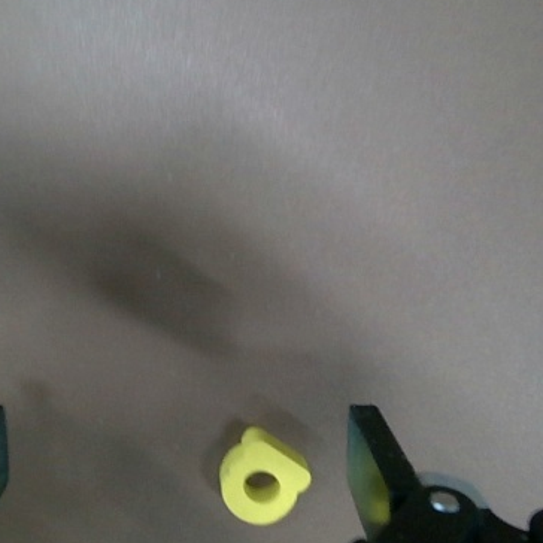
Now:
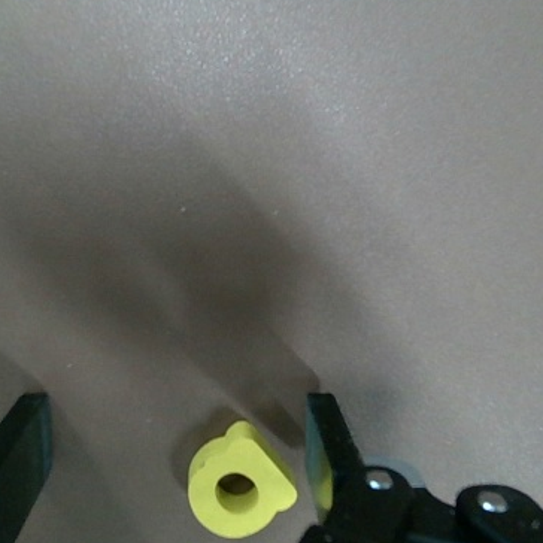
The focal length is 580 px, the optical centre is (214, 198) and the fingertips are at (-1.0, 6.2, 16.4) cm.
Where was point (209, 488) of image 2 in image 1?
[238, 487]
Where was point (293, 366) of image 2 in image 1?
[294, 367]
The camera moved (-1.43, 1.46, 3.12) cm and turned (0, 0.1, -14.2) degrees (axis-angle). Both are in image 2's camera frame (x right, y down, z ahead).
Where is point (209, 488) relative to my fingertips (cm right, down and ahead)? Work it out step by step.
In image 1: (238, 487)
Lens distortion: small
Corrected for the turn = (238, 487) rotated by (0, -0.1, 14.2) degrees = (165, 484)
Shift in x = 165 - 209 = -44 px
Pixels from centre = 165 - 214 = -49 px
Depth = (focal length * move right - pixels from centre * move ahead) / shift = (580 * (-1.43) - (-49) * 3.12) / (-44) = (-829.4 - (-152.88)) / (-44) = -676.52 / (-44) = 15.4 cm
Right of the camera = (x - centre x) * depth / focal length = (209 - 214) * 15.4 / 580 = -0.1 cm
Down from the camera = (y - centre y) * depth / focal length = (488 - 198) * 15.4 / 580 = 7.7 cm
Offset = (right, down, depth) - fingertips = (-0.1, 7.7, 15.4) - (-1.0, 6.2, 16.4) = (0.9, 1.5, -1.0) cm
Would closing now pinch that exact spot? maybe
